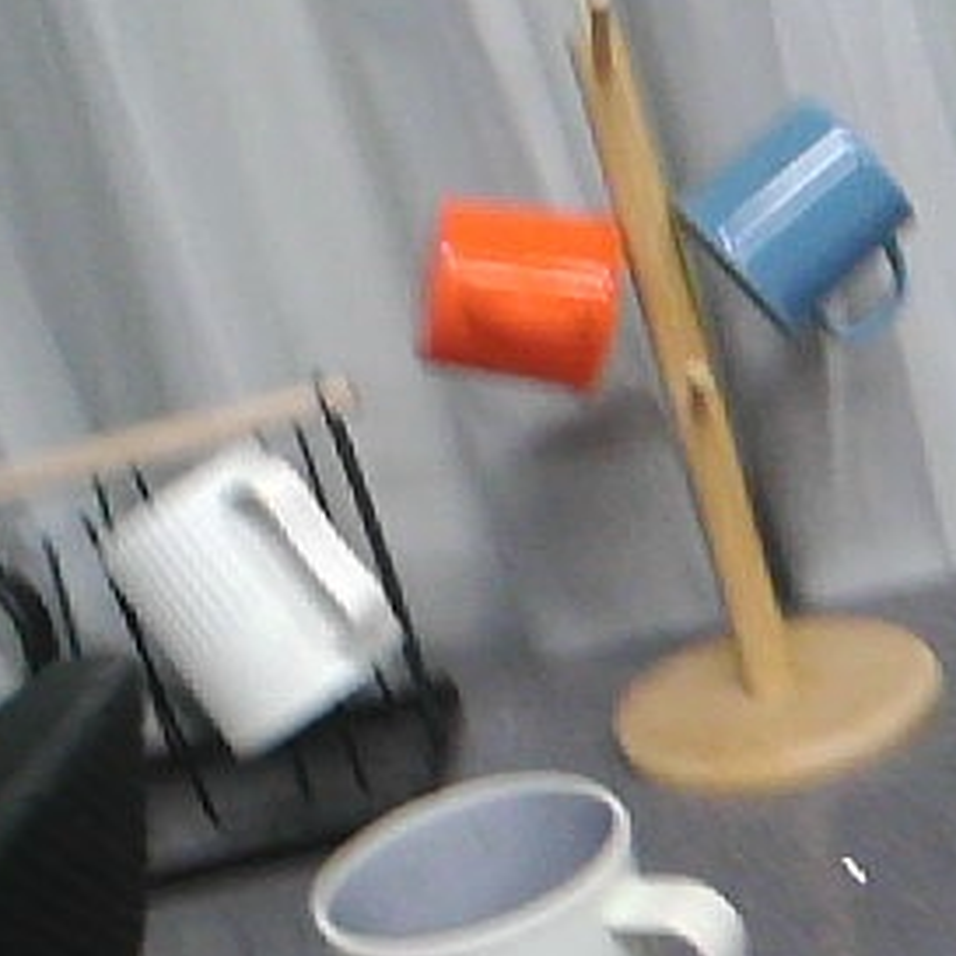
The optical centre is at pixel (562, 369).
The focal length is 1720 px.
Along the camera axes (x right, y down, z forward), how far is the wooden mug tree from the camera in each direction? Give signed values in inches.
(3.4, 5.3, 27.3)
where is the orange mug relative to the camera? answer as x, y, z in inches, using x right, y down, z forward.
(-0.6, -1.4, 26.5)
